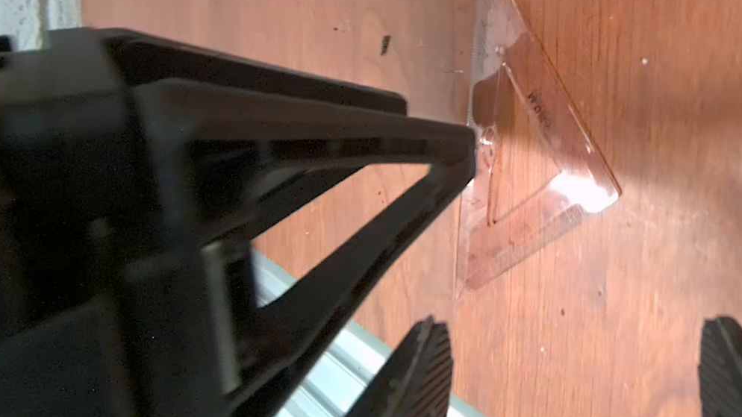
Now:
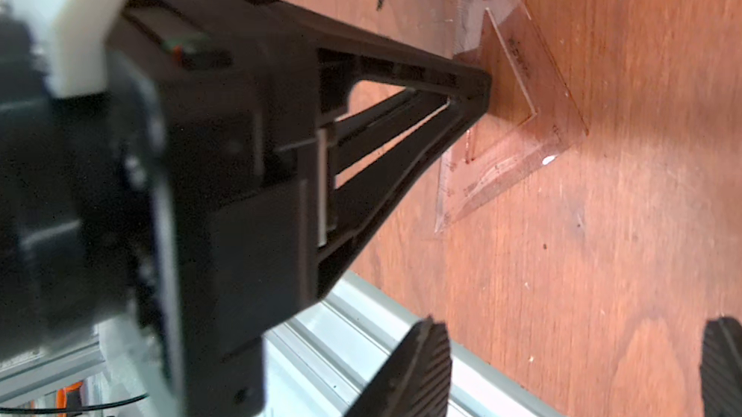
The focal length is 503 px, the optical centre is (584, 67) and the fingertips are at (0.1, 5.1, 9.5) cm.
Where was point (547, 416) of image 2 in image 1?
out of view
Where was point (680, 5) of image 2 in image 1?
[710, 75]
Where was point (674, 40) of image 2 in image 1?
[703, 111]
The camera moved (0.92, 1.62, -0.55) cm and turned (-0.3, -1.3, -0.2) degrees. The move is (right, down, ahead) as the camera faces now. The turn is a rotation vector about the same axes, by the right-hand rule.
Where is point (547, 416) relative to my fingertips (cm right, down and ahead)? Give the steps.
Same point in image 1: out of view, so can't triangulate
Estimated depth ~ 16.5 cm
Right of the camera ~ -1.2 cm
Down from the camera ~ 10.7 cm
Offset = (right, down, depth) - fingertips = (-1.2, 10.7, 16.5) - (0.1, 5.1, 9.5) = (-1.3, 5.6, 7.0) cm
Is that point where the fingertips would close? no
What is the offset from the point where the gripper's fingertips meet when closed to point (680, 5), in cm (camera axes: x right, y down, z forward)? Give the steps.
Same point in image 1: (710, 75)
Lens distortion: small
Corrected for the turn = (710, 75) rotated by (0.3, 1.3, 0.2) degrees = (722, 73)
Shift in y = 73 - 5 = 68 px
Pixels from centre = 73 - 67 = 6 px
Depth = (focal length * move down - pixels from centre * move ahead) / shift = (503 * 1.62 - 6 * (-0.55)) / 68 = (814.86 - (-3.3)) / 68 = 818.16 / 68 = 12.0 cm
Right of the camera = (x - centre x) * depth / focal length = (680 - 584) * 12.0 / 503 = 2.3 cm
Down from the camera = (y - centre y) * depth / focal length = (5 - 67) * 12.0 / 503 = -1.5 cm
Offset = (right, down, depth) - fingertips = (2.3, -1.5, 12.0) - (0.1, 5.1, 9.5) = (2.2, -6.6, 2.5) cm
Is that point where the fingertips would close? no
